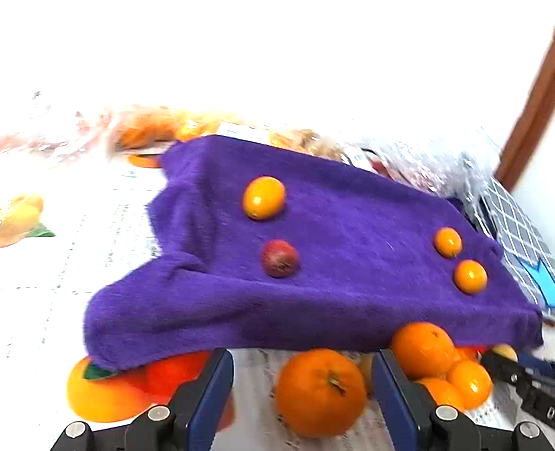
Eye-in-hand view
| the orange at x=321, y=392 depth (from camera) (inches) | 4 |
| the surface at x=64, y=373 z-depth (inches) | 4 |
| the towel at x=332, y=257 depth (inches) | 9 |
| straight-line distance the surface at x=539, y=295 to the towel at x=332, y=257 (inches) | 12 |
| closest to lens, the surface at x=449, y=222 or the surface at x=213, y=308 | surface at x=213, y=308 |
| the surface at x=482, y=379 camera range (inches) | 5 |
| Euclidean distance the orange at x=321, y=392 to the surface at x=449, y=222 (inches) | 13 |
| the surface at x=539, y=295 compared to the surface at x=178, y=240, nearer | surface at x=178, y=240 |
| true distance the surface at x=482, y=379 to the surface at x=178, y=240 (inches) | 8 |
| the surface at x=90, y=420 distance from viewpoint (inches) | 4 |
